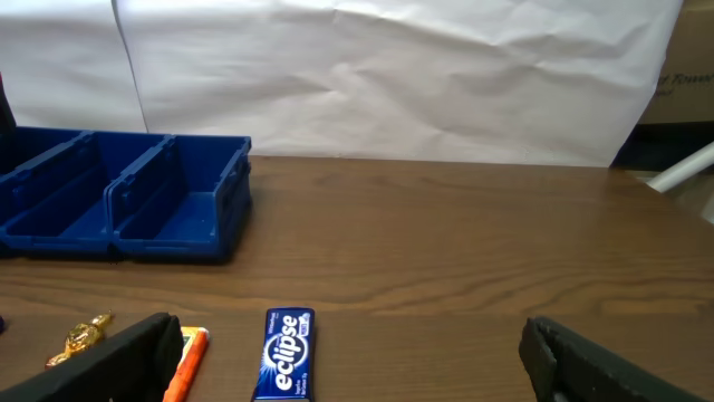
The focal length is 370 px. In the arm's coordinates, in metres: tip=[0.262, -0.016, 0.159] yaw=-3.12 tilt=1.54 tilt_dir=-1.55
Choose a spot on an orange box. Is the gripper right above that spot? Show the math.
Orange box: pixel (187, 360)
Where the gripper would land: below the picture
Gap right in the picture ≈ -0.041 m
Gap up in the picture ≈ -0.013 m, ignoring height (the point only appears above the landing spot because of the viewpoint)
Picture right, in the arm's axes = (cos(yaw), sin(yaw)) = (cos(-3.12), sin(-3.12)) = (-1.000, -0.022)
Picture up, in the arm's axes = (-sin(yaw), cos(yaw)) = (0.022, -1.000)
Move = gap right × picture right + gap up × picture up = -0.041 × (-1.000, -0.022) + (-0.013) × (0.022, -1.000) = (0.041, 0.014) m
New position = tip + move = (0.262, -0.016) + (0.041, 0.014) = (0.303, -0.002) m
Distance to move = √(0.041² + 0.014²) = 0.043 m
Lined up (within 0.02 m)? 0.043 ≥ 0.02, so no
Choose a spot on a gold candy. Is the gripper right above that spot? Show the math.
Gold candy: pixel (78, 337)
Where the gripper would land: below the picture
Gap right in the picture ≈ -0.201 m
Gap up in the picture ≈ 0.109 m
Picture right, in the arm's axes = (cos(yaw), sin(yaw)) = (cos(-3.12), sin(-3.12)) = (-1.000, -0.022)
Picture up, in the arm's axes = (-sin(yaw), cos(yaw)) = (0.022, -1.000)
Move = gap right × picture right + gap up × picture up = -0.201 × (-1.000, -0.022) + 0.109 × (0.022, -1.000) = (0.203, -0.105) m
New position = tip + move = (0.262, -0.016) + (0.203, -0.105) = (0.465, -0.121) m
Distance to move = √(0.203² + (-0.105)²) = 0.229 m
Lined up (within 0.02 m)? 0.229 ≥ 0.02, so no
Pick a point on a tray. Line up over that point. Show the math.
Tray: pixel (124, 201)
Where the gripper would land: below the picture
Gap right in the picture ≈ -0.220 m
Gap up in the picture ≈ 0.227 m
Picture right, in the arm's axes = (cos(yaw), sin(yaw)) = (cos(-3.12), sin(-3.12)) = (-1.000, -0.022)
Picture up, in the arm's axes = (-sin(yaw), cos(yaw)) = (0.022, -1.000)
Move = gap right × picture right + gap up × picture up = -0.220 × (-1.000, -0.022) + 0.227 × (0.022, -1.000) = (0.225, -0.222) m
New position = tip + move = (0.262, -0.016) + (0.225, -0.222) = (0.487, -0.238) m
Distance to move = √(0.225² + (-0.222)²) = 0.316 m
Lined up to begin with (within 0.02 m)? 0.316 ≥ 0.02, so no
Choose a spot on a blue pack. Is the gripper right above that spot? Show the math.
Blue pack: pixel (285, 356)
Where the gripper would land: below the picture
Gap right in the picture ≈ -0.044 m
Gap up in the picture ≈ 0.097 m
Picture right, in the arm's axes = (cos(yaw), sin(yaw)) = (cos(-3.12), sin(-3.12)) = (-1.000, -0.022)
Picture up, in the arm's axes = (-sin(yaw), cos(yaw)) = (0.022, -1.000)
Move = gap right × picture right + gap up × picture up = -0.044 × (-1.000, -0.022) + 0.097 × (0.022, -1.000) = (0.046, -0.096) m
New position = tip + move = (0.262, -0.016) + (0.046, -0.096) = (0.308, -0.112) m
Distance to move = √(0.046² + (-0.096)²) = 0.106 m
Lined up (within 0.02 m)? 0.106 ≥ 0.02, so no
